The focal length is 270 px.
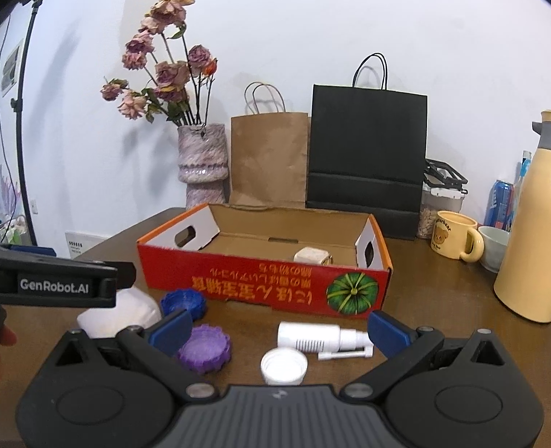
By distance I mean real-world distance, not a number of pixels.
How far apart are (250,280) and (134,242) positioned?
14.05 inches

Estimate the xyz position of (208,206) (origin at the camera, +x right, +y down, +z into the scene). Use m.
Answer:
(-0.138, -0.038, 0.547)

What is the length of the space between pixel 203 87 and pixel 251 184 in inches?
13.23

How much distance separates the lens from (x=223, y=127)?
0.653 metres

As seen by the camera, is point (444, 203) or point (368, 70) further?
point (368, 70)

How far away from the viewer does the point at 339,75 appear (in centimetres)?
60.1

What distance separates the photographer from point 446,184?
0.507 m

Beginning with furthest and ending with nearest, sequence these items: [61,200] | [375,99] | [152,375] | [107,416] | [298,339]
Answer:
[61,200] > [375,99] > [298,339] > [152,375] > [107,416]

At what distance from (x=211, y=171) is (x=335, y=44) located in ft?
1.524

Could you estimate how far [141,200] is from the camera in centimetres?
87.8

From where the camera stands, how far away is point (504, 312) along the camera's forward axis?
0.281 m

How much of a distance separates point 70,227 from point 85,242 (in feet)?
0.504

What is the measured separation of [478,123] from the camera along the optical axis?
20.82 inches

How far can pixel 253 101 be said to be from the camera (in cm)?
67.8

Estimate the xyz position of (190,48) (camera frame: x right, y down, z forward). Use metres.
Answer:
(-0.256, -0.541, 0.665)

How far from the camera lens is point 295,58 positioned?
0.613 metres

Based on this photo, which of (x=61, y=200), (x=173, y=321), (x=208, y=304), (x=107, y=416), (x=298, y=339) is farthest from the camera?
(x=61, y=200)

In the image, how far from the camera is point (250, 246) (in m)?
0.513

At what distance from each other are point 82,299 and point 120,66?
1006 mm

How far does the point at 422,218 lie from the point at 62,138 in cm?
141.5

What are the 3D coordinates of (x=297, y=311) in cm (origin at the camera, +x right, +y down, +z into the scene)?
(2.7, 10.7, 31.7)

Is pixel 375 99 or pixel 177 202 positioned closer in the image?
pixel 375 99

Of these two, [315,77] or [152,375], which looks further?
[315,77]
